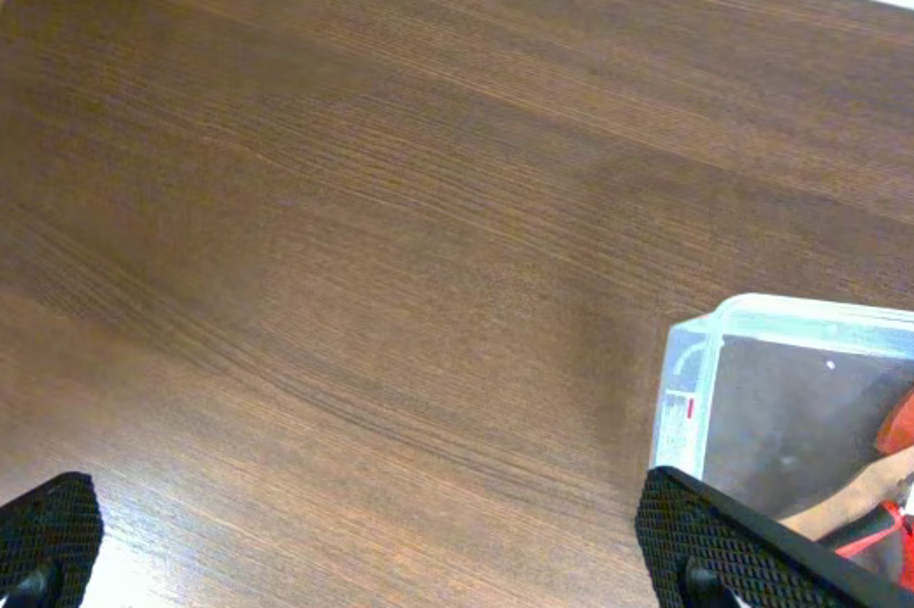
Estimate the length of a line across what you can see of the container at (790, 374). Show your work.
Physical size ≈ 14.3 cm
Edges: (661, 392), (883, 420)
Size in pixels = sqrt((883 - 661)^2 + (420 - 392)^2) = 224 px
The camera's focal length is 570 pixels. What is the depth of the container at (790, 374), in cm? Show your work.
Distance = focal length * physical size / size in pixels = 570 * 14.3 / 224 = 36.4 cm
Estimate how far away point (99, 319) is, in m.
0.46
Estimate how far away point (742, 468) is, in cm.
38.5
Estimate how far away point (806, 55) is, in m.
0.41
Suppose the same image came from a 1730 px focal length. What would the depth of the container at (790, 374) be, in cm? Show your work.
Distance = focal length * physical size / size in pixels = 1730 * 14.3 / 224 = 110.4 cm
